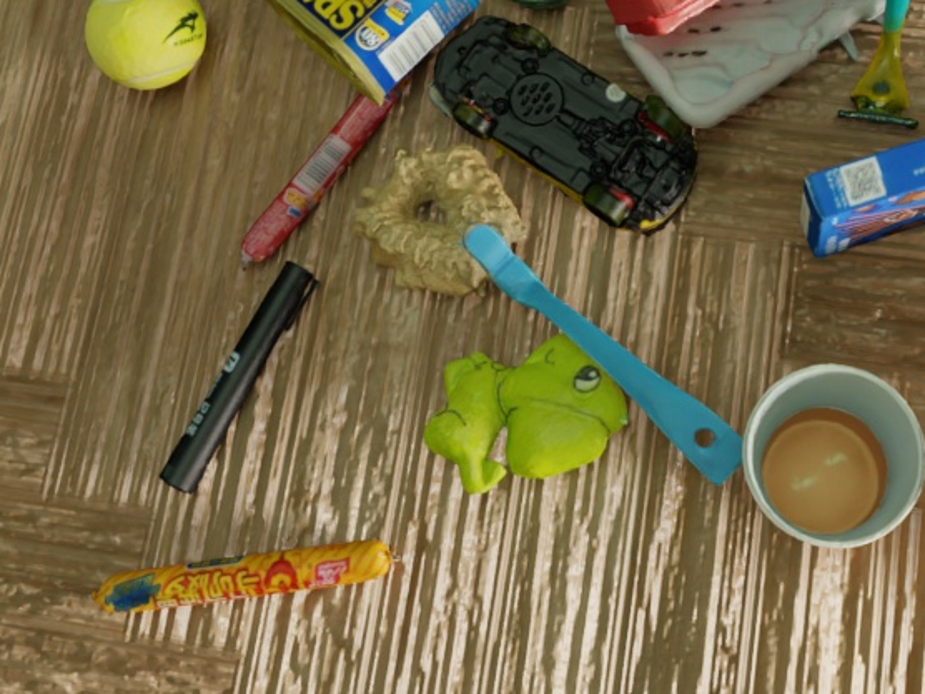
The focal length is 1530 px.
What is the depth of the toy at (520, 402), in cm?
78.3
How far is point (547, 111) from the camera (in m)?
0.803
